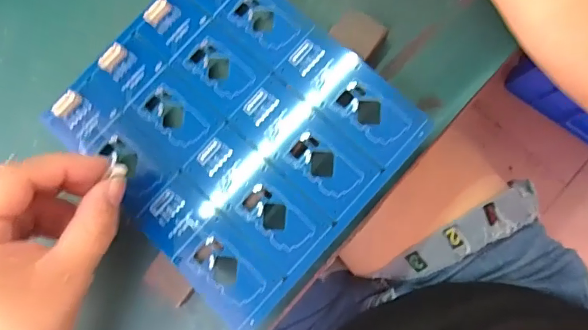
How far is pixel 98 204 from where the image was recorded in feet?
0.79

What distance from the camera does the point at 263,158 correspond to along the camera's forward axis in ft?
0.88

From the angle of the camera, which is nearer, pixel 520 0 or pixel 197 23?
pixel 520 0

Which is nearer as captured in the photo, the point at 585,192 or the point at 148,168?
the point at 148,168

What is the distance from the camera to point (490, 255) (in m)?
0.36

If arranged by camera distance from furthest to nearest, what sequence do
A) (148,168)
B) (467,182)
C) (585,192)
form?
(585,192) > (467,182) > (148,168)

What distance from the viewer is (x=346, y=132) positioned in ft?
0.85

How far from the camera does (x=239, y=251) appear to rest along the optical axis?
0.868 ft

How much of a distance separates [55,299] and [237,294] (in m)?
0.09

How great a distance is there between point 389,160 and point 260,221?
8.1 cm

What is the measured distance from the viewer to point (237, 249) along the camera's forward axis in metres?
0.27

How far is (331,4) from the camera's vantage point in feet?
0.94

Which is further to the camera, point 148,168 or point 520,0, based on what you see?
point 148,168

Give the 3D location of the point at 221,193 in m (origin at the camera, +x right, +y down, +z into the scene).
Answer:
(-0.041, 0.016, 0.271)

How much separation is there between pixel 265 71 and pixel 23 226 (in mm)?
152

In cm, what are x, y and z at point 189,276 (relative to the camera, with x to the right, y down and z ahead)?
(-5.9, 6.4, 27.3)

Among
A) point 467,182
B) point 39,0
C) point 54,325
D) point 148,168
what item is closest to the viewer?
point 54,325

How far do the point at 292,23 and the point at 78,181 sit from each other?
0.485 feet

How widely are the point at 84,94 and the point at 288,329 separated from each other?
10.08 inches

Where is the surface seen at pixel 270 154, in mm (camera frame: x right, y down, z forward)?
(-13, -7, 266)

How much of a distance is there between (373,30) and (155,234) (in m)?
0.18

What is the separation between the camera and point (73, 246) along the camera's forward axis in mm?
228

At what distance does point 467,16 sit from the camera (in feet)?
0.88
